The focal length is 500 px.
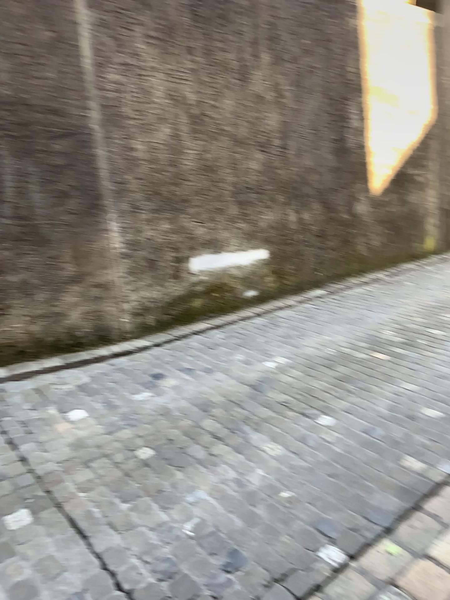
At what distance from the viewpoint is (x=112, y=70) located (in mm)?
3301

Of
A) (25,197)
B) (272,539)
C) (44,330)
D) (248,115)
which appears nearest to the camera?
(272,539)

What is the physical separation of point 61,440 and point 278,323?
2234mm

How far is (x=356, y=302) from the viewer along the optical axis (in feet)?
15.8

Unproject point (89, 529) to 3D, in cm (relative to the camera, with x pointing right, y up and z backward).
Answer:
(-51, -86, -186)

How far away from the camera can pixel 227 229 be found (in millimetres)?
4219

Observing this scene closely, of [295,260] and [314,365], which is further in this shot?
[295,260]

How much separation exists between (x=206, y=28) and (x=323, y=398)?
9.46 feet

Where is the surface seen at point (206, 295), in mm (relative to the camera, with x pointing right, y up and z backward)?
(-163, 24, -4125)

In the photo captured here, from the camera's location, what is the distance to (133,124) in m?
3.45

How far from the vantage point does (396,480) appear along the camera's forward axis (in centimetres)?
217

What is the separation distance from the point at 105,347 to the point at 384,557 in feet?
7.63

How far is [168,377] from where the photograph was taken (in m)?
3.11

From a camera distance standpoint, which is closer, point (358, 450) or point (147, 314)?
point (358, 450)

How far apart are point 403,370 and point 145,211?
2089 mm

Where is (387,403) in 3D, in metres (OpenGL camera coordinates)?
(0.91, -0.60, -2.83)

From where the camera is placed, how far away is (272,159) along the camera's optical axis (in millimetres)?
4520

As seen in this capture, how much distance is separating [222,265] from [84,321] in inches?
51.3

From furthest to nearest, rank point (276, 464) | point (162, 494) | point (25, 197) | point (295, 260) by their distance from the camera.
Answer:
point (295, 260)
point (25, 197)
point (276, 464)
point (162, 494)

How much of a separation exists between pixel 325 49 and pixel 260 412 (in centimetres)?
393

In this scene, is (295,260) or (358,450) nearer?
(358,450)

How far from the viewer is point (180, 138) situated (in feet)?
12.3

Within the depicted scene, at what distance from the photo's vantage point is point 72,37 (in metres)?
3.11
